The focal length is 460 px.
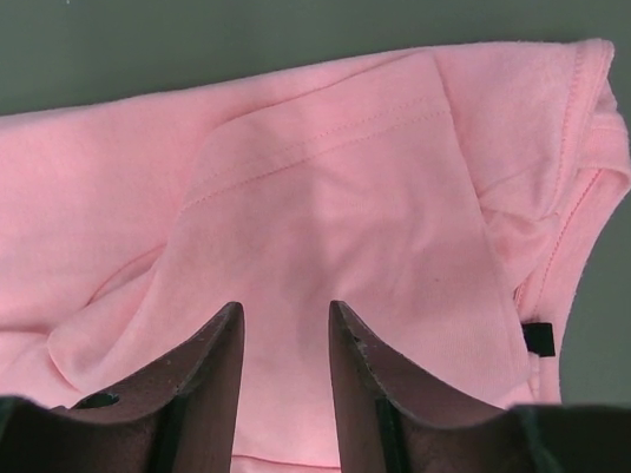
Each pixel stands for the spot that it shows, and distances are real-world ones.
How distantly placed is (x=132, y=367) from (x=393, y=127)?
0.133m

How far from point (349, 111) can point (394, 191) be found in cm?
3.4

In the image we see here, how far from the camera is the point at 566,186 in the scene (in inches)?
6.66

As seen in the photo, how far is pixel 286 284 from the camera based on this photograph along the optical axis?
18.2 cm

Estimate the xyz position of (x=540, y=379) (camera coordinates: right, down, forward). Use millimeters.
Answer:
(91, 58, 187)

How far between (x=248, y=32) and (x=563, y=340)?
0.575 ft

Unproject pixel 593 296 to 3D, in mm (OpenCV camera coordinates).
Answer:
(111, 24, 187)

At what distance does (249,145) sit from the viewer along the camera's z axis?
0.581ft

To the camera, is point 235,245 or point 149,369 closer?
point 149,369

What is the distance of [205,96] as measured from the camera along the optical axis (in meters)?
0.176

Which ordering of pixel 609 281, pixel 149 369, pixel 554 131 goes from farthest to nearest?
pixel 609 281 > pixel 554 131 > pixel 149 369

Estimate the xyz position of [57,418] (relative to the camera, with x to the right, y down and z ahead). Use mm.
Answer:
(-21, 15, 36)

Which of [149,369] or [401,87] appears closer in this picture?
[149,369]

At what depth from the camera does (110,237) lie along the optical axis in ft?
0.601

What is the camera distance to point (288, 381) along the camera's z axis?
183mm

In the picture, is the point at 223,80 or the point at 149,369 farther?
the point at 223,80

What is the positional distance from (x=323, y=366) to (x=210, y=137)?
0.327 feet

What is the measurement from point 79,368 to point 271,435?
0.081m

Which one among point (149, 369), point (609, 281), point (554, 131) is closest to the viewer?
point (149, 369)

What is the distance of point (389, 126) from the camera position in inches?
6.83

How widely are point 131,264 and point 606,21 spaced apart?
204 millimetres

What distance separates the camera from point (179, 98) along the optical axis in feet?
0.579

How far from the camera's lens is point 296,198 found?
18.0 cm
